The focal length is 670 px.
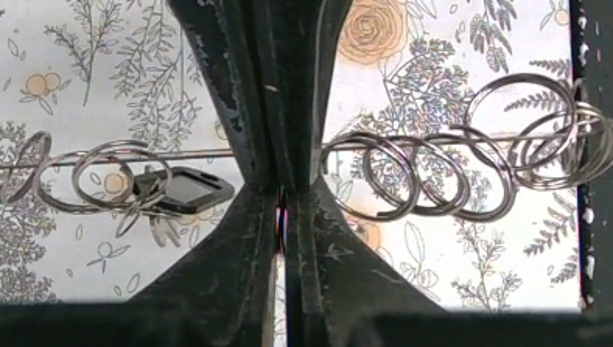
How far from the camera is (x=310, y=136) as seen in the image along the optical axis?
4.53 inches

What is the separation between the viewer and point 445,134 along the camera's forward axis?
33.4 cm

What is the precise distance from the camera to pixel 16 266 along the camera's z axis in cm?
32.0

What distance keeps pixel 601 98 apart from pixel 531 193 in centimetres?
6.2

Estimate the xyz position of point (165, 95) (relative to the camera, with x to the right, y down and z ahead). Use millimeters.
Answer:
(-69, -39, 326)

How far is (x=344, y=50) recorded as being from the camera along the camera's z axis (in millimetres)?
333

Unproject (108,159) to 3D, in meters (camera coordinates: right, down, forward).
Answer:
(-0.096, -0.007, 0.322)

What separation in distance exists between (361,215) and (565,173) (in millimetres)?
107

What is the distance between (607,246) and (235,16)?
30.2 cm

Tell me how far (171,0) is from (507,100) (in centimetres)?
27.4

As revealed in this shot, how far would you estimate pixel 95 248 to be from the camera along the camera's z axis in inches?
12.71

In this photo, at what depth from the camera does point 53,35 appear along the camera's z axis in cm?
32.2

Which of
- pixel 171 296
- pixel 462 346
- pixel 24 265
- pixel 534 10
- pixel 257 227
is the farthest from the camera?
pixel 534 10

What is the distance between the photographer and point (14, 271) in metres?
0.319

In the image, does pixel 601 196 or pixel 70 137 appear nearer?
pixel 70 137

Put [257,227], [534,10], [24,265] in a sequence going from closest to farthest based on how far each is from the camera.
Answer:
[257,227]
[24,265]
[534,10]

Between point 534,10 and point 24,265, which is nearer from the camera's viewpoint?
point 24,265

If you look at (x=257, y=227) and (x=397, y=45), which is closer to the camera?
(x=257, y=227)

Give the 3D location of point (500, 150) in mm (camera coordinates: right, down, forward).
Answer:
(97, -12, 337)

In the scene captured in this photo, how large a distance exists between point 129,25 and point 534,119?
0.210 meters

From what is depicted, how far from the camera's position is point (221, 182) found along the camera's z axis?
1.069 ft

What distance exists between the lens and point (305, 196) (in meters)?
0.125
